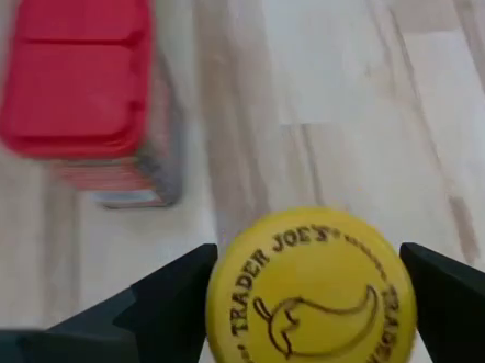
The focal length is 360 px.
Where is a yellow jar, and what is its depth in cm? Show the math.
Position in the image: (312, 307)
Opposite edges: (207, 301), (414, 301)
Span in the image = 414 - 207 = 207 px
Actual span: about 4.7 cm
Depth = focal length * actual span / span in the image = 360 * 4.7 / 207 = 8.2 cm
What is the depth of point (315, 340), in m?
0.076
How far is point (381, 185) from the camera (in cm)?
20.7
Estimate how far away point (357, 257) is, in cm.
8.1
